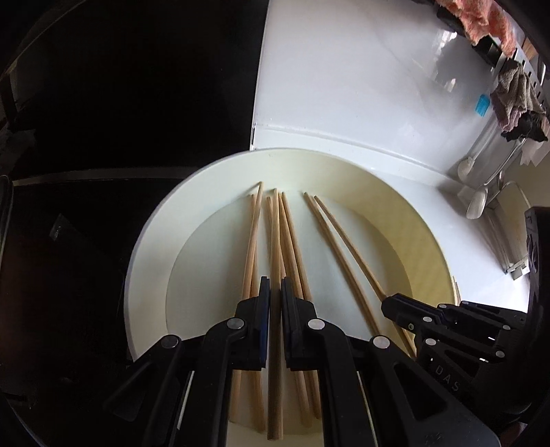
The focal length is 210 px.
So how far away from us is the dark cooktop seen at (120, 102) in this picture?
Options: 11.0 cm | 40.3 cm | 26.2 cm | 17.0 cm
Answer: 17.0 cm
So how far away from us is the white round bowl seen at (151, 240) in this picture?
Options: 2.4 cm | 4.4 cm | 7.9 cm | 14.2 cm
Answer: 14.2 cm
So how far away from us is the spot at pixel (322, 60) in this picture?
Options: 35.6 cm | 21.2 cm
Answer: 21.2 cm
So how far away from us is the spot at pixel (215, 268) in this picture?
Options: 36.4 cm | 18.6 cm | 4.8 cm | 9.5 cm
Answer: 18.6 cm
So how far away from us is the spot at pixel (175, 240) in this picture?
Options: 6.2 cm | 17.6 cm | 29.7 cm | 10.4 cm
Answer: 17.6 cm
